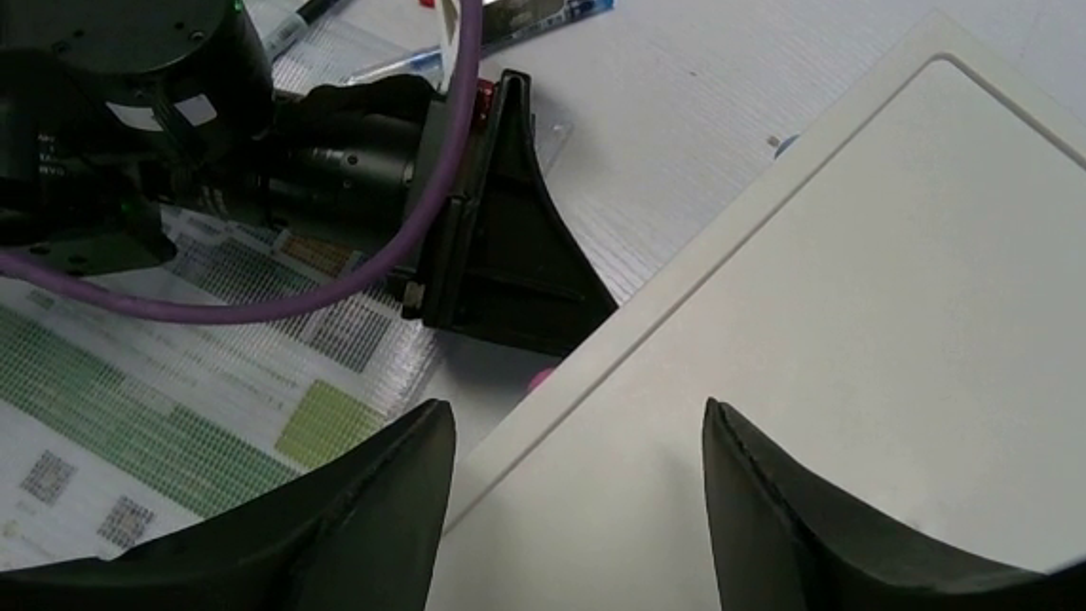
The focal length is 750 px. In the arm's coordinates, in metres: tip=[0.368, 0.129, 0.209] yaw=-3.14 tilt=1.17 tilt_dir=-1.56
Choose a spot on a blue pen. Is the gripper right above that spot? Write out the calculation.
Blue pen: pixel (589, 4)
Where the gripper would land: (585, 444)
Error right in the picture: about -0.010 m
Error up in the picture: about 0.251 m
Picture right, in the arm's axes = (cos(yaw), sin(yaw)) = (cos(-3.14), sin(-3.14)) = (-1.000, -0.002)
Picture up, in the arm's axes = (-sin(yaw), cos(yaw)) = (0.002, -1.000)
Move = error right * picture right + error up * picture up = -0.010 * (-1.000, -0.002) + 0.251 * (0.002, -1.000) = (0.011, -0.251) m
Goal = tip + move = (0.368, 0.129) + (0.011, -0.251) = (0.379, -0.122) m
Distance to move = sqrt(0.011^2 + (-0.251)^2) = 0.251 m
Lined up (within 0.02 m)? 0.251 >= 0.02, so no
